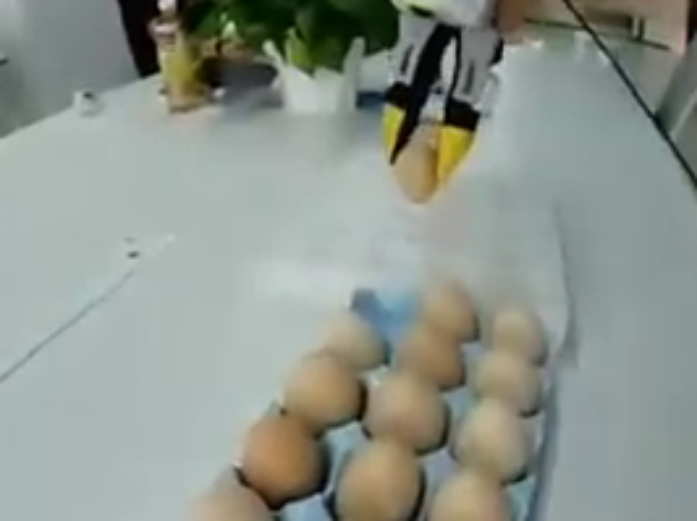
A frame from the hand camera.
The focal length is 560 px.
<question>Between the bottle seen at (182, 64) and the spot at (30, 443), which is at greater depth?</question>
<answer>the bottle seen at (182, 64)</answer>
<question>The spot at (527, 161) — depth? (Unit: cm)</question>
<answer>72.1 cm</answer>
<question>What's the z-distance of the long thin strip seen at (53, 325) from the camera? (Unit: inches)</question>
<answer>15.5 in</answer>
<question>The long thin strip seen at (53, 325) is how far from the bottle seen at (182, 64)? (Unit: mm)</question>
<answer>636 mm</answer>
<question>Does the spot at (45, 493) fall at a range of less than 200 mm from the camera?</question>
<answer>no</answer>
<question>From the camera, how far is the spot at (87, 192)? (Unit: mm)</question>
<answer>632 mm</answer>
